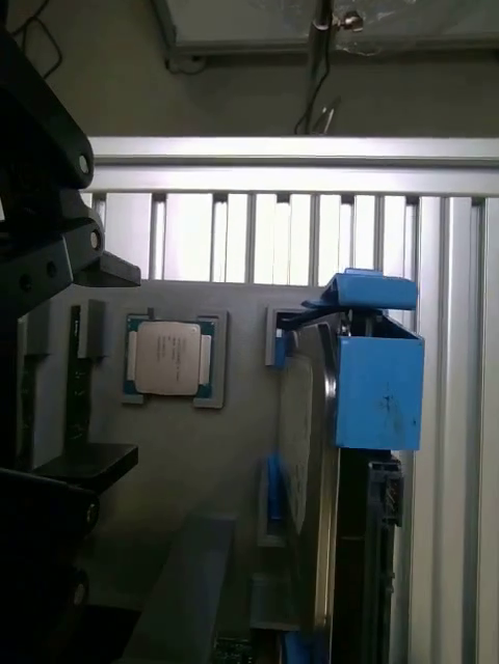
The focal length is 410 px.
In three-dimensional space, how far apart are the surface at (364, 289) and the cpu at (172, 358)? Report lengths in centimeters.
16.6 cm
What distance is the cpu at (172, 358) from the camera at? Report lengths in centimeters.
23.9 cm
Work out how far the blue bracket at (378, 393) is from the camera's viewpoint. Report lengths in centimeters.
9.4 cm
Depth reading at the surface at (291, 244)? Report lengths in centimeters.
25.8 cm
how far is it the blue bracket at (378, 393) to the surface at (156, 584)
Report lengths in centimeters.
14.7 cm
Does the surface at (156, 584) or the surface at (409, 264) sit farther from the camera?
the surface at (409, 264)
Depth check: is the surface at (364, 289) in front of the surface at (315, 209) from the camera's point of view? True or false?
true
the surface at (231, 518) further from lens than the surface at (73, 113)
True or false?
false
